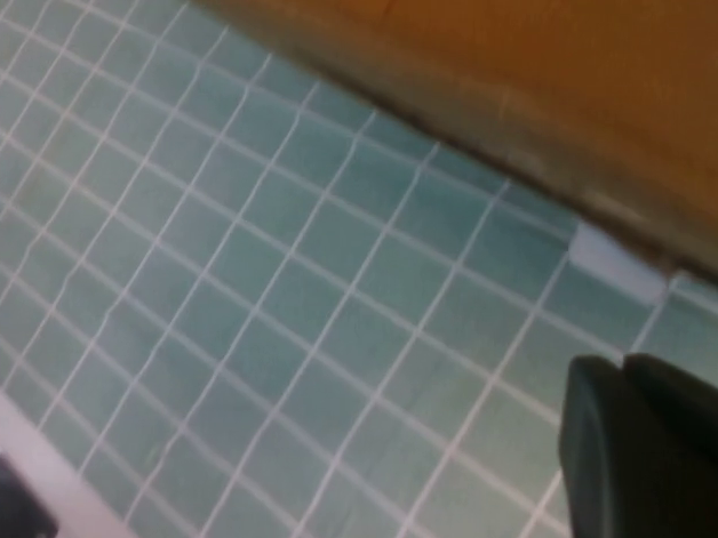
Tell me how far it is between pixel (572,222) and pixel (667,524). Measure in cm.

I'd say 32.5 centimetres.

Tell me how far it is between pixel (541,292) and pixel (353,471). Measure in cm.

I'd say 13.4 centimetres.

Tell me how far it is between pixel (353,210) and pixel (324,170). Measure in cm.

I'd say 3.6 centimetres.

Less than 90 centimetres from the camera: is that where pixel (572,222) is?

Yep.

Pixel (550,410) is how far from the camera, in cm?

I'd say 33.2 centimetres.

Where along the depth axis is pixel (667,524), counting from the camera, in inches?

About 1.8 inches from the camera.

